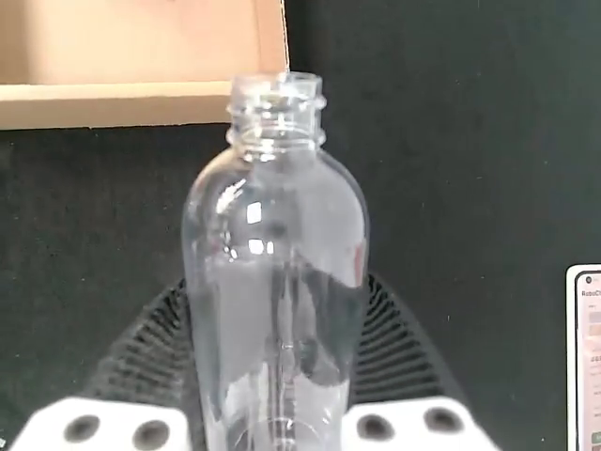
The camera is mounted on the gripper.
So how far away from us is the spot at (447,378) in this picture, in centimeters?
Maybe 10.1 centimeters.
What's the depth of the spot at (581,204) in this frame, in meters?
The depth is 0.309 meters.
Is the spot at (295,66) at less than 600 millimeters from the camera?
yep
